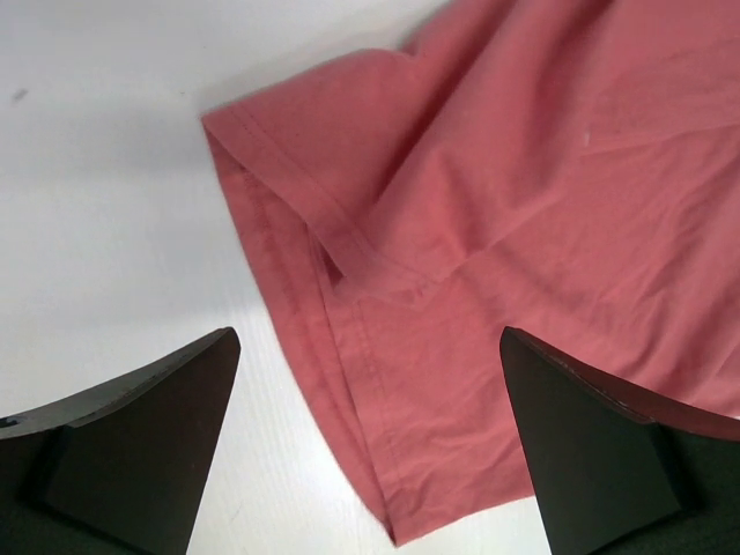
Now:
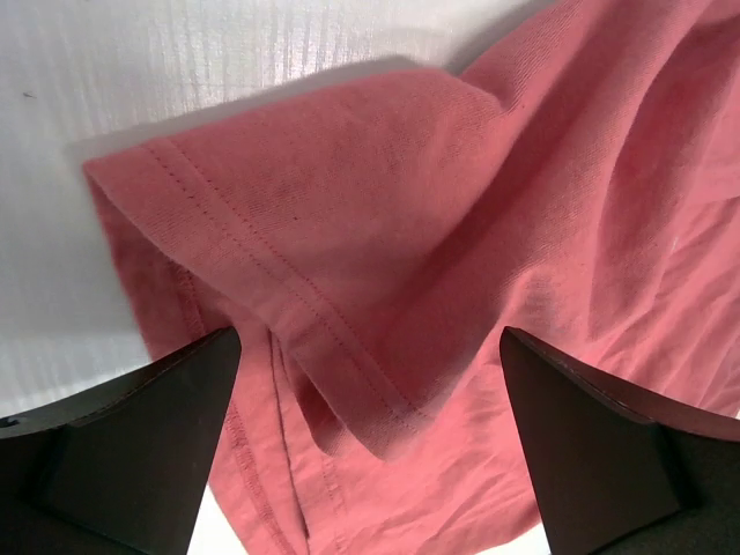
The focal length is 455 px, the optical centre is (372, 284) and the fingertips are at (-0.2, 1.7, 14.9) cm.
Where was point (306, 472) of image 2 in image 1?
[348, 350]
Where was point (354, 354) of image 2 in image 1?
[347, 227]
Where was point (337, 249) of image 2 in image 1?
[327, 157]
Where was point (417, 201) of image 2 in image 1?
[372, 123]
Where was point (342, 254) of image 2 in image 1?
[334, 163]
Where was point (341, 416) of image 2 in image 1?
[347, 274]
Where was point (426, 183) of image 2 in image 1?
[375, 112]
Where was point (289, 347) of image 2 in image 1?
[314, 230]
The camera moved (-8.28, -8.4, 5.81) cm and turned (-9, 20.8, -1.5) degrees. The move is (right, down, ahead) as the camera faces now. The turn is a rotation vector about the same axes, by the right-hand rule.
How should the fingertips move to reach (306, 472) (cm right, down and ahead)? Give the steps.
Same point in image 1: (348, 350)
Lens distortion: small
Corrected for the turn = (348, 350) rotated by (9, -20.8, 1.5) degrees = (171, 277)
Parallax in y = 277 - 472 = -195 px
Pixels from centre = 277 - 284 = -7 px
Depth = (focal length * move down - pixels from centre * move ahead) / parallax = (455 * (-8.4) - (-7) * 5.81) / (-195) = (-3822 - (-40.67)) / (-195) = -3781.33 / (-195) = 19.4 cm
Right of the camera = (x - centre x) * depth / focal length = (306 - 372) * 19.4 / 455 = -2.8 cm
Down from the camera = (y - centre y) * depth / focal length = (472 - 284) * 19.4 / 455 = 8.0 cm
Offset = (right, down, depth) - fingertips = (-2.8, 8.0, 19.4) - (-0.2, 1.7, 14.9) = (-2.6, 6.3, 4.5) cm
Between the fingers? no
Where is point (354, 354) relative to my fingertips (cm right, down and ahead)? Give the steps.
Same point in image 1: (347, 227)
Lens distortion: small
Corrected for the turn = (347, 227) rotated by (9, -20.8, 1.5) degrees = (168, 139)
Parallax in y = 139 - 354 = -215 px
Pixels from centre = 139 - 284 = -145 px
Depth = (focal length * move down - pixels from centre * move ahead) / parallax = (455 * (-8.4) - (-145) * 5.81) / (-215) = (-3822 - (-842.45)) / (-215) = -2979.55 / (-215) = 13.9 cm
Right of the camera = (x - centre x) * depth / focal length = (354 - 372) * 13.9 / 455 = -0.5 cm
Down from the camera = (y - centre y) * depth / focal length = (354 - 284) * 13.9 / 455 = 2.1 cm
Offset = (right, down, depth) - fingertips = (-0.5, 2.1, 13.9) - (-0.2, 1.7, 14.9) = (-0.3, 0.4, -1.0) cm
Between the fingers? yes
